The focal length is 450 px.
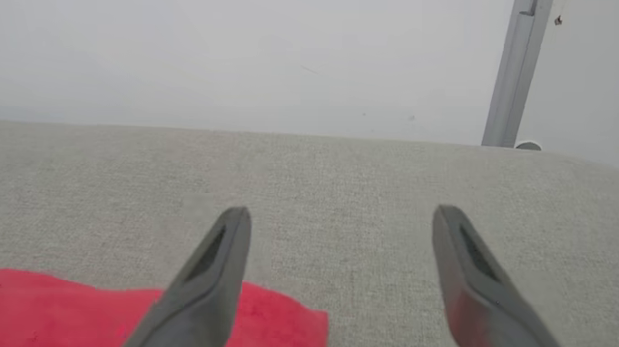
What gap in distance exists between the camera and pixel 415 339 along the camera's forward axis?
24.3 cm

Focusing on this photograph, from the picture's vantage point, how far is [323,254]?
0.954 ft

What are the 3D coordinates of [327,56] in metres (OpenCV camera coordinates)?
(0.023, -0.151, 0.570)

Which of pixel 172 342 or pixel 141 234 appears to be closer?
pixel 172 342

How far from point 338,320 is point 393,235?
0.263 ft

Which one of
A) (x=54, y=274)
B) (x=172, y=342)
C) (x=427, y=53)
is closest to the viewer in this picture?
(x=172, y=342)

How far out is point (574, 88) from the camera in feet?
1.99

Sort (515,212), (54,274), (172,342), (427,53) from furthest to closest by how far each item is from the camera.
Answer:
1. (427,53)
2. (515,212)
3. (54,274)
4. (172,342)

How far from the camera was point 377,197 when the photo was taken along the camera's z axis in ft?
1.13

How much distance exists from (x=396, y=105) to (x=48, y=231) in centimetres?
43.6

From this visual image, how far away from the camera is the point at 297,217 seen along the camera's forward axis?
12.60 inches

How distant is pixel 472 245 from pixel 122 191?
30.7 centimetres

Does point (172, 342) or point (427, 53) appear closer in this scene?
point (172, 342)

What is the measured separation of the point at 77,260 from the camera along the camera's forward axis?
284 millimetres

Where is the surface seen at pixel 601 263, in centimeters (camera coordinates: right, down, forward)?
(19.7, 6.1, 29.8)

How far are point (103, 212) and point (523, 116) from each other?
1.830 feet

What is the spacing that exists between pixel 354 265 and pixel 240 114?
1.271 feet

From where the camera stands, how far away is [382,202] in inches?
13.34

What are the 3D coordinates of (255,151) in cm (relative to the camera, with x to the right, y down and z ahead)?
(-4.7, -1.9, 40.1)

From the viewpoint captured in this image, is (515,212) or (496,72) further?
(496,72)

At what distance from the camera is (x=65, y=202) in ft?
1.09

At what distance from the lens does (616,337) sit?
0.25m

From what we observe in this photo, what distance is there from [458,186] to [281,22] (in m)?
0.31
